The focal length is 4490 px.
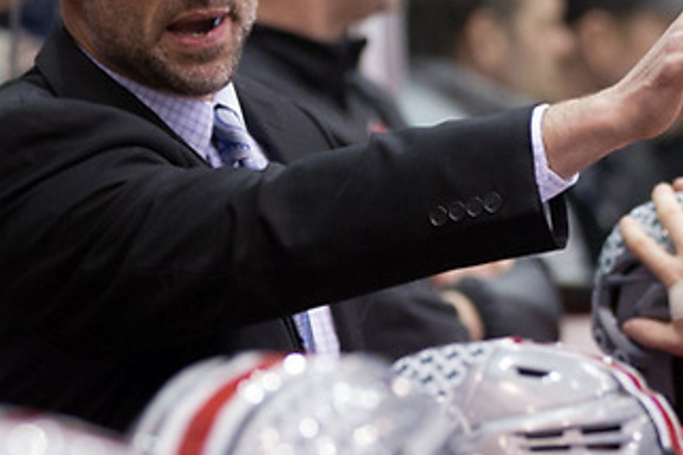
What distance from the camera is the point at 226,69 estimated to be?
4.63 metres

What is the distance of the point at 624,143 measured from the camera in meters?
4.14

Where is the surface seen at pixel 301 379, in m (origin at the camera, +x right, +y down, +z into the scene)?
(-0.03, 0.10, 3.08)

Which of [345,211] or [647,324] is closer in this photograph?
[345,211]

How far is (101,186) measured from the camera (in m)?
4.30

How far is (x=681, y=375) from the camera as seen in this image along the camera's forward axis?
5.13 meters

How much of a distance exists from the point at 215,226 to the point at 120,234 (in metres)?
0.13

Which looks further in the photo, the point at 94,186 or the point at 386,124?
the point at 386,124

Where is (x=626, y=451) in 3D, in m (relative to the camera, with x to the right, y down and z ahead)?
(0.24, 0.19, 3.79)

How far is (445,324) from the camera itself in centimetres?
641

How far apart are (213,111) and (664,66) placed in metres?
0.94

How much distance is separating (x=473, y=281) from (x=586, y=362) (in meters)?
3.50

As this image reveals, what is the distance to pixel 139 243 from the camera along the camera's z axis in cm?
421

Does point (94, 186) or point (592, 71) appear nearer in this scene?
point (94, 186)

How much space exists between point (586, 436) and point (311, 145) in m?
1.56

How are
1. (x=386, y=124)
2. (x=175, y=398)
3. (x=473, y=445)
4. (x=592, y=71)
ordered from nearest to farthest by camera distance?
1. (x=175, y=398)
2. (x=473, y=445)
3. (x=386, y=124)
4. (x=592, y=71)

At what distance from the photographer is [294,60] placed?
727 cm

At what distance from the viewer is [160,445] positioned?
2.96 meters

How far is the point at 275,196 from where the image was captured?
4142 mm

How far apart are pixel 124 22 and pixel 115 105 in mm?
95

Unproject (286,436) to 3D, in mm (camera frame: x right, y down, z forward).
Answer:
(-37, 139, 2980)

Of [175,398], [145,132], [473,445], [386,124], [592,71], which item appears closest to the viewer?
[175,398]

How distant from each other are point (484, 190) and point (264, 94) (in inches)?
51.1
